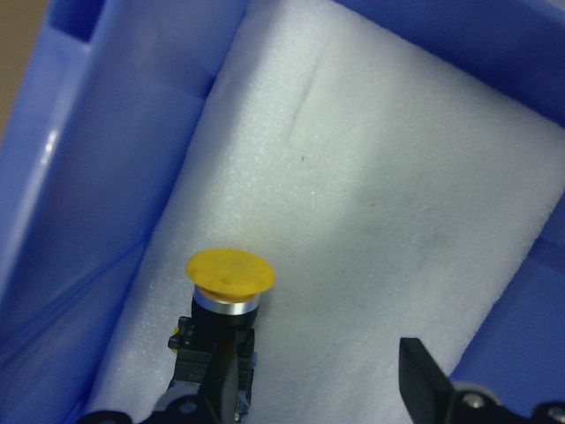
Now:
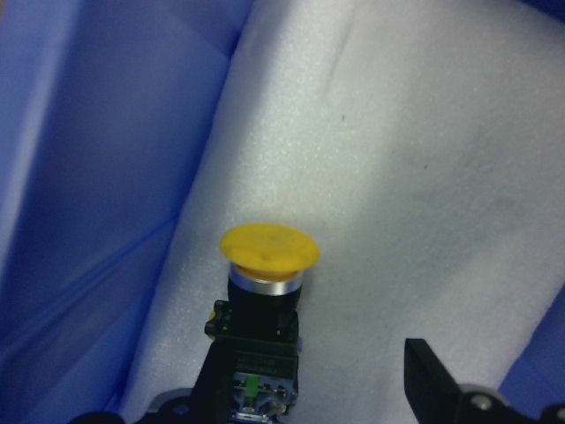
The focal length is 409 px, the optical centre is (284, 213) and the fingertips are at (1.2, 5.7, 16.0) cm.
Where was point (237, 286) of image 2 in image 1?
[200, 306]
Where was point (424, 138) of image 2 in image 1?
[372, 180]
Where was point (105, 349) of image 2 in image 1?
[78, 360]
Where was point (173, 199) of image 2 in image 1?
[146, 223]
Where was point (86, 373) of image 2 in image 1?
[60, 381]
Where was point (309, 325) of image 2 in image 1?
[264, 341]
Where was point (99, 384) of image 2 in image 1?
[68, 391]
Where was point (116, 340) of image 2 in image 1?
[87, 352]
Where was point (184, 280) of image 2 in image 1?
[152, 297]
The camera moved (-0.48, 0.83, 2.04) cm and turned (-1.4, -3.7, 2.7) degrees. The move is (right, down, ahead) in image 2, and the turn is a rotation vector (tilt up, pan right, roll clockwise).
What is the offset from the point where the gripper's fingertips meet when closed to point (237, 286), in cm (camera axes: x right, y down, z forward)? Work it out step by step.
Match in image 1: (200, 306)
Lens distortion: small, but there's too little parallax to triangulate reliably
Estimated depth ~ 15.3 cm
Right of the camera = (x - centre x) * depth / focal length = (237 - 284) * 15.3 / 409 = -1.8 cm
Down from the camera = (y - centre y) * depth / focal length = (286 - 213) * 15.3 / 409 = 2.7 cm
From the fingertips = (right, down, depth) - fingertips = (-1.8, 2.7, 15.3) - (1.2, 5.7, 16.0) = (-3.0, -3.0, -0.7) cm
Would the fingertips close on that exact spot? no
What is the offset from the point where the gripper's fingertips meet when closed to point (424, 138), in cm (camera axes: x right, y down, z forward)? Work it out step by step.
Match in image 1: (372, 180)
Lens distortion: small
With the camera's turn undone = (372, 180) rotated by (1.4, 3.7, -2.7) degrees = (398, 164)
Shift in x = 398 - 424 = -26 px
Pixels from centre = 398 - 284 = 114 px
Depth = (focal length * move right - pixels from centre * move ahead) / shift = (409 * (-0.48) - 114 * 2.04) / (-26) = (-196.32 - 232.56) / (-26) = -428.88 / (-26) = 16.5 cm
Right of the camera = (x - centre x) * depth / focal length = (424 - 284) * 16.5 / 409 = 5.6 cm
Down from the camera = (y - centre y) * depth / focal length = (138 - 213) * 16.5 / 409 = -3.0 cm
From the fingertips = (right, down, depth) - fingertips = (5.6, -3.0, 16.5) - (1.2, 5.7, 16.0) = (4.4, -8.7, 0.5) cm
Would the fingertips close on that exact spot? no
